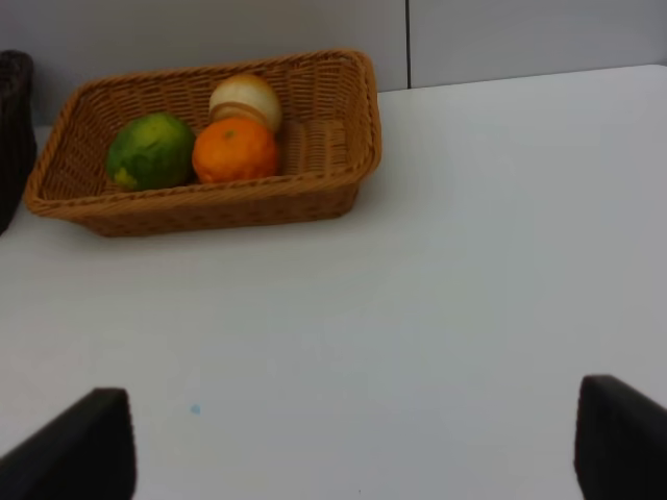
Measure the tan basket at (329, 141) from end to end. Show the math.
True size ≈ 29.6 cm
Endpoints: (35, 167), (380, 128)
Apparent size = sqrt((380 - 35)^2 + (167 - 128)^2) = 347 px
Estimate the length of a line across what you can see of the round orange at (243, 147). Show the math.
True size ≈ 7.1 cm
Endpoints: (193, 154), (275, 144)
Apparent size = sqrt((275 - 193)^2 + (154 - 144)^2) = 83 px
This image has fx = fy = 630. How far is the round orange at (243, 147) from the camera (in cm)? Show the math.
Distance = focal length * true size / apparent size = 630 * 7.1 / 83 = 53.9 cm
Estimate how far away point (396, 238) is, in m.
0.53
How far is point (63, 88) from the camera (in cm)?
67.4
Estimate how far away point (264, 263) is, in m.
0.52
